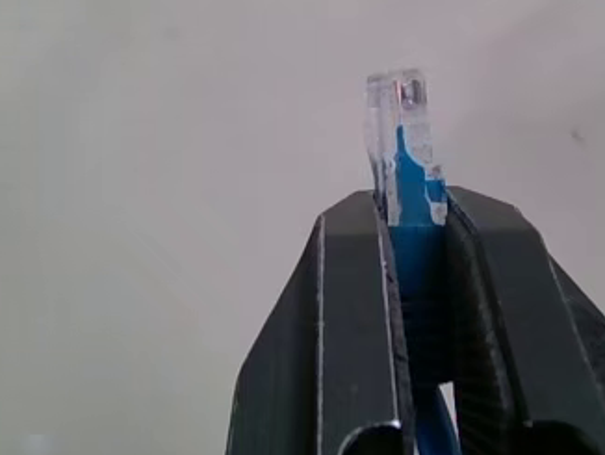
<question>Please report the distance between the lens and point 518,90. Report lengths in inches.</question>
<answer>5.7 inches, roughly.</answer>
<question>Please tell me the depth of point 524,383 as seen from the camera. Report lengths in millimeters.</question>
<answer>Maybe 62 millimeters.</answer>
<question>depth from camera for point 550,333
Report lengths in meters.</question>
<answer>Maybe 0.067 meters.</answer>
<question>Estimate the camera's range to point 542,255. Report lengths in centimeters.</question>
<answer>That's 7.5 centimeters.</answer>
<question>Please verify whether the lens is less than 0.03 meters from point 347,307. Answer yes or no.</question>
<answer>no</answer>
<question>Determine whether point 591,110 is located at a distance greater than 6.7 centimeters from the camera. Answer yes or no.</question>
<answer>yes</answer>
